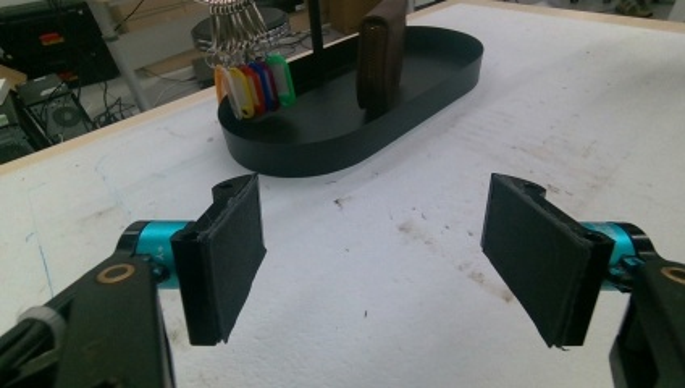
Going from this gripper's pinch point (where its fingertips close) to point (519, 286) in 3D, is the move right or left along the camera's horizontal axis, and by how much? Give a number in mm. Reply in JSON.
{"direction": "right", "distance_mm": 34}

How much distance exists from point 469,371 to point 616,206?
15.1 centimetres

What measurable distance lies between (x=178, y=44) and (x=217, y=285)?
189.9 centimetres

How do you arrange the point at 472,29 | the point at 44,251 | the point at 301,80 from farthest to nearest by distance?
the point at 472,29 → the point at 301,80 → the point at 44,251

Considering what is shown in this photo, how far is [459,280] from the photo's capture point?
0.604ft

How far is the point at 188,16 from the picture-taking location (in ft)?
5.329

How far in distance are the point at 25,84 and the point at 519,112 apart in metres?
1.805

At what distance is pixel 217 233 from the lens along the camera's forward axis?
74mm

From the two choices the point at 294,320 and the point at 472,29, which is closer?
the point at 294,320

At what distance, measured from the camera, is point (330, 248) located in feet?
0.688

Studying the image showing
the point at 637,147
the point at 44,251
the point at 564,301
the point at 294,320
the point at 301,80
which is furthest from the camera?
the point at 301,80

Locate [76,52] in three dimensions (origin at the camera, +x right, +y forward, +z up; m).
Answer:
(-1.599, 2.098, 0.848)

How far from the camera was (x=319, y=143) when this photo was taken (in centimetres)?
25.0

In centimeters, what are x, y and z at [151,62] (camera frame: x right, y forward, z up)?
(-88.5, 161.9, 60.8)

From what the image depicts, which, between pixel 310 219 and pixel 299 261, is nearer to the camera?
pixel 299 261

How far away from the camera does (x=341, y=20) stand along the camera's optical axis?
251.1cm

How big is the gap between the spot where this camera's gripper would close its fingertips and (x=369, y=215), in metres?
0.116

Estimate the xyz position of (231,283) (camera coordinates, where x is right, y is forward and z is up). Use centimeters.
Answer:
(-2.5, 8.0, -2.1)

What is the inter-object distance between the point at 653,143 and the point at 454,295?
0.218 meters

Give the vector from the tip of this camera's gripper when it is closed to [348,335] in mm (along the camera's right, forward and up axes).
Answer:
(-7, 54, -61)

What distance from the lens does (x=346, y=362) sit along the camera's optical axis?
0.156 m

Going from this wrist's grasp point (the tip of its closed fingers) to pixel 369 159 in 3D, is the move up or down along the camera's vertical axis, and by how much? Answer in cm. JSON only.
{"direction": "up", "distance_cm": 3.3}

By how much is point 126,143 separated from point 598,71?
48.3 cm

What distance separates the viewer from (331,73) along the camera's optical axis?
1.346ft

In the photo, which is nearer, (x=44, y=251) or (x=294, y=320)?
(x=294, y=320)

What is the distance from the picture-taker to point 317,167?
26.3 centimetres

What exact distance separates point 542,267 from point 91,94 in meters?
2.648
